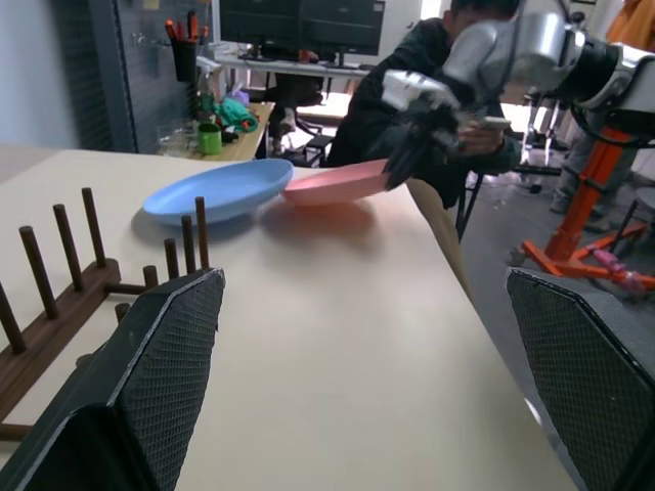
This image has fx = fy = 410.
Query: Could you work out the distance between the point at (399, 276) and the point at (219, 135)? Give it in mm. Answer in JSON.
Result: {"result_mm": 829}
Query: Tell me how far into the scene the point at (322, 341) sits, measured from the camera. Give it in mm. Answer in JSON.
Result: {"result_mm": 347}
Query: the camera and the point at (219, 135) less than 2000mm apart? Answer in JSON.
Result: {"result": true}
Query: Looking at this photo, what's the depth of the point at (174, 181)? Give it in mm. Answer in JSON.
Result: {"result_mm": 630}
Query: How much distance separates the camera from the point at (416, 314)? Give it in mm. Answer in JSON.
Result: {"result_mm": 394}
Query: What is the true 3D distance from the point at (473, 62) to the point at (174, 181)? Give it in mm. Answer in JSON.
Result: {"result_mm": 454}
